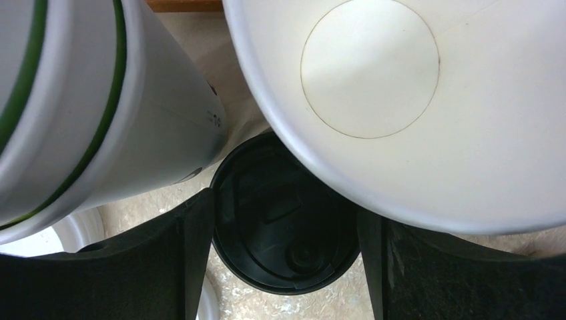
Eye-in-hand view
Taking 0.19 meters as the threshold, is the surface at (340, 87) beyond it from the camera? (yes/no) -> No.
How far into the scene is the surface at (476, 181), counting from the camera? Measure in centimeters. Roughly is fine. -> 6 centimeters from the camera.
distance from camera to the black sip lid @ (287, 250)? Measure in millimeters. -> Roughly 144 millimeters from the viewpoint.
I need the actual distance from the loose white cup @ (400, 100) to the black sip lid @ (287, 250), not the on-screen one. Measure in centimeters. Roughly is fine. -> I'd say 9 centimeters.
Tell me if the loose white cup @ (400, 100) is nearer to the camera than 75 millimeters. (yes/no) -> No.
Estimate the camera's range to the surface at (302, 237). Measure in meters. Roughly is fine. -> About 0.14 meters from the camera.
